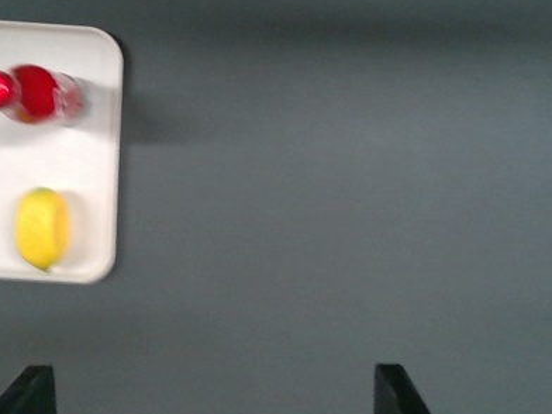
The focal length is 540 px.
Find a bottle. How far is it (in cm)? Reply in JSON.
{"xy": [31, 95], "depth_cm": 45.4}
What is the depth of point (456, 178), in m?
0.599
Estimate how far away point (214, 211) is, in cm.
59.1
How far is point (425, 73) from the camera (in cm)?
59.0
